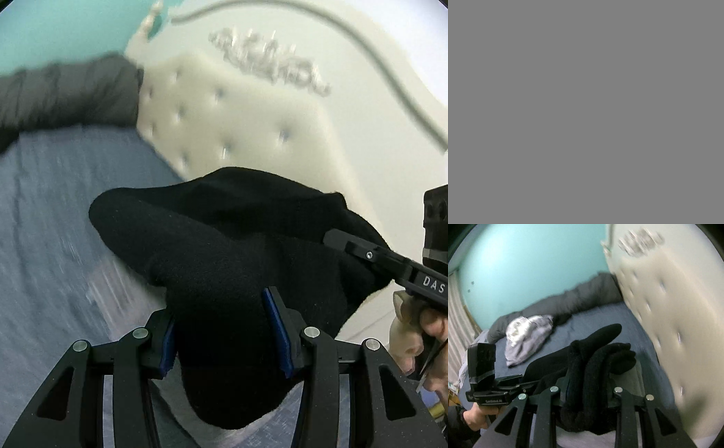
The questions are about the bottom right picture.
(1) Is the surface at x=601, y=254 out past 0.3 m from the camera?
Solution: Yes.
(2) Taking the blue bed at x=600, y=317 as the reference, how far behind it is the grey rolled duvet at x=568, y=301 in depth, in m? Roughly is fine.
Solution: 0.13 m.
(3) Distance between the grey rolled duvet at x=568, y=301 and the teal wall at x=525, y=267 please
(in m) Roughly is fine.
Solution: 0.79 m.
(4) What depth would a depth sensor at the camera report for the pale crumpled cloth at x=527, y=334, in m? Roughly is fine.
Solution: 0.64 m.
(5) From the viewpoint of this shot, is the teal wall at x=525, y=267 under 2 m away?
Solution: Yes.
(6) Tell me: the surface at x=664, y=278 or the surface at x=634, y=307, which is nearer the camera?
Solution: The surface at x=664, y=278.
